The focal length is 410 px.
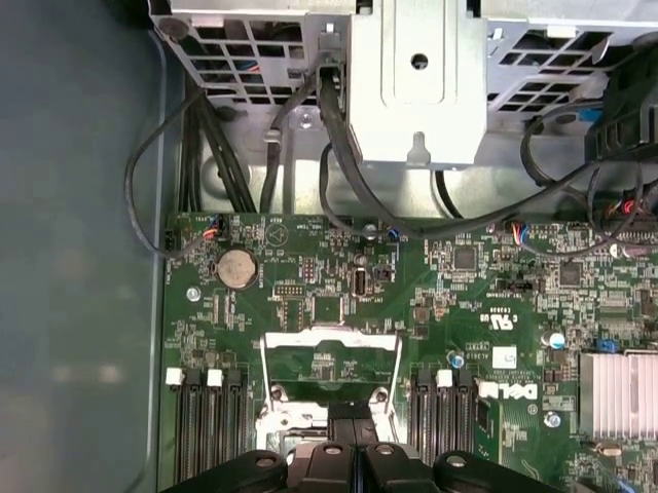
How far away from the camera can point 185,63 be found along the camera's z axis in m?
0.183

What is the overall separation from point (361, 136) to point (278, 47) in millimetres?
62

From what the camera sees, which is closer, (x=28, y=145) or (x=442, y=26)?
(x=28, y=145)

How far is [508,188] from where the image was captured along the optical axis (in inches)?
9.30

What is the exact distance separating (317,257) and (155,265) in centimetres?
8.5

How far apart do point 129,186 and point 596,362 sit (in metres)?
0.247

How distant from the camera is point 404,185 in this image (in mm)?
237

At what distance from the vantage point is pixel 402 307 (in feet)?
0.723

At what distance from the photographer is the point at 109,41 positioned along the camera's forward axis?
0.538 feet

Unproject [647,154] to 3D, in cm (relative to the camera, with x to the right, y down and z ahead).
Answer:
(13.0, -3.9, 16.4)

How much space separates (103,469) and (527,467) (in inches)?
8.20

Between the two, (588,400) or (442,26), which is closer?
(442,26)

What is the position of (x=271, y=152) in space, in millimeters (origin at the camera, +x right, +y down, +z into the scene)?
(-32, -57, 237)

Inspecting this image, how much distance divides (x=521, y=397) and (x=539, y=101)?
0.159 m

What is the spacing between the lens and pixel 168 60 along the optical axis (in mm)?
217

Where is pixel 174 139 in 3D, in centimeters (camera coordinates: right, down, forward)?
(-8.6, -6.3, 22.9)

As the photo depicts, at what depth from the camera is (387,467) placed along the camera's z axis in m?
0.096

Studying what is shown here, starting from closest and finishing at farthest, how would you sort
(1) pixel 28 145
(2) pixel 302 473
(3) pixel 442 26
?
(2) pixel 302 473 → (1) pixel 28 145 → (3) pixel 442 26

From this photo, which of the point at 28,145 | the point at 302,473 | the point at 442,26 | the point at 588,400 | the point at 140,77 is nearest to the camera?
the point at 302,473

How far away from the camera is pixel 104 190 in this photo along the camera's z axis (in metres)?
0.164

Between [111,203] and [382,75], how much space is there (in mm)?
120

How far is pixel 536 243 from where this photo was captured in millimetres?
222

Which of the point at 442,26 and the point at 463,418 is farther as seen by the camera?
the point at 463,418
